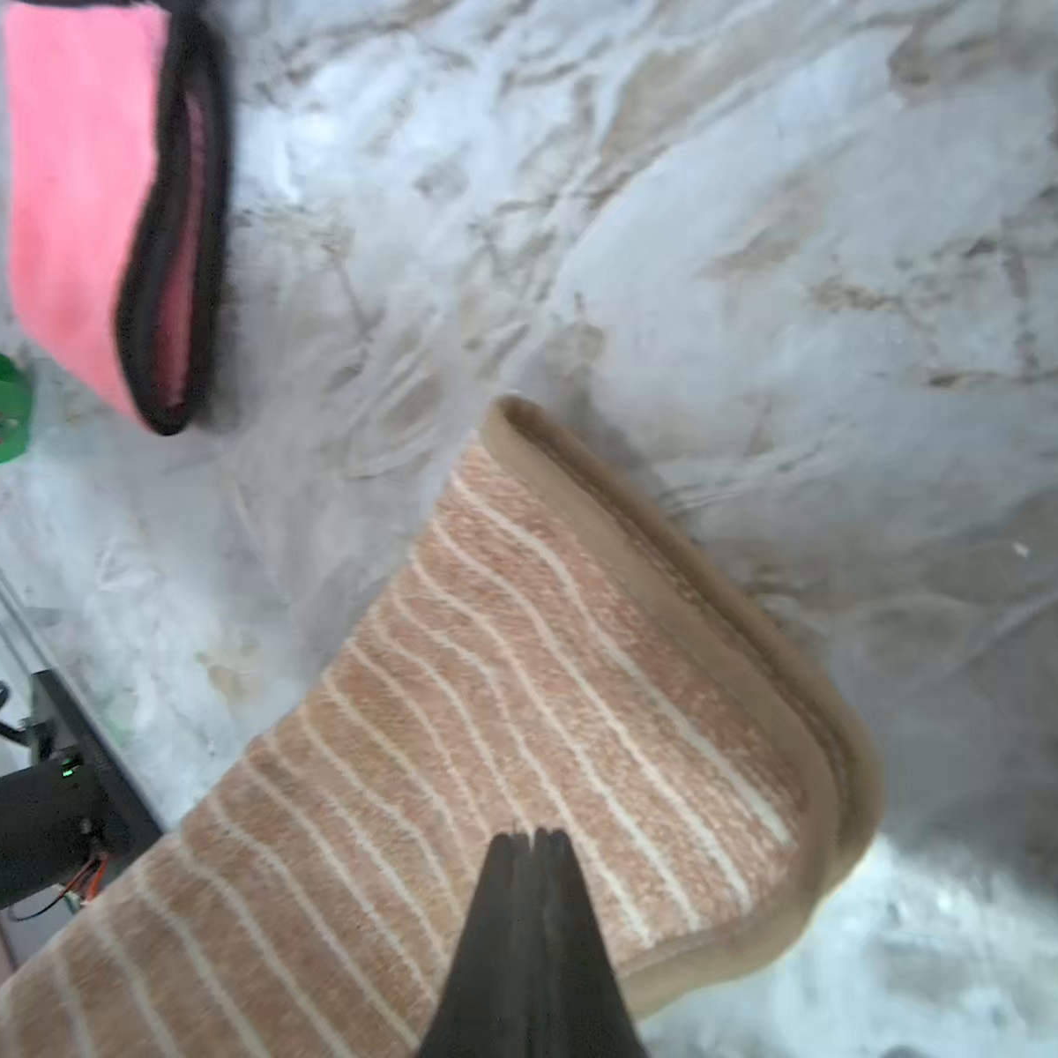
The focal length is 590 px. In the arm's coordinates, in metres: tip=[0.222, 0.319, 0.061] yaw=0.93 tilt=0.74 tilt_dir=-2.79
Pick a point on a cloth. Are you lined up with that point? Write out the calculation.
Cloth: pixel (560, 681)
Spot straight below the gripper: (645, 773)
Gap right in the image ≈ -0.021 m
Gap up in the image ≈ 0.014 m
Image right, in the arm's axes = (cos(yaw), sin(yaw)) = (cos(0.93), sin(0.93)) = (0.598, 0.802)
Image up, in the arm's axes = (-sin(yaw), cos(yaw)) = (-0.802, 0.598)
Move = gap right × image right + gap up × image up = -0.021 × (0.598, 0.802) + 0.014 × (-0.802, 0.598) = (-0.024, -0.008) m
New position = tip + move = (0.222, 0.319) + (-0.024, -0.008) = (0.198, 0.311) m
Distance to move = √((-0.024)² + (-0.008)²) = 0.025 m
Lined up (within 0.02 m)? 0.025 ≥ 0.02, so no
